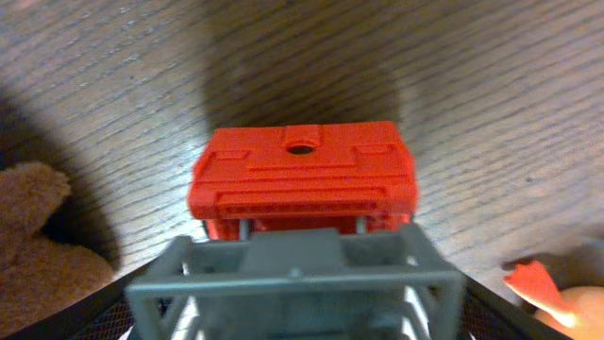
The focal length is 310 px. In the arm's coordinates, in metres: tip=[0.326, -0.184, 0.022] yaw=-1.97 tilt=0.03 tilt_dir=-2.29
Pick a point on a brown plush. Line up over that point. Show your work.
Brown plush: at (53, 273)
Going straight down, the gripper lands at: (297, 220)
Gap right in the image ≈ -0.088 m
Gap up in the image ≈ -0.009 m
Image right, in the arm's axes = (cos(yaw), sin(yaw)) = (cos(-1.97), sin(-1.97)) = (-0.389, -0.921)
Image up, in the arm's axes = (-sin(yaw), cos(yaw)) = (0.921, -0.389)
Move = gap right × image right + gap up × image up = -0.088 × (-0.389, -0.921) + (-0.009) × (0.921, -0.389) = (0.026, 0.085) m
Target = tip + move = (0.326, -0.184) + (0.026, 0.085) = (0.352, -0.099) m
Distance to move = √(0.026² + 0.085²) = 0.089 m
Lined up to begin with (within 0.02 m)? 0.089 ≥ 0.02, so no
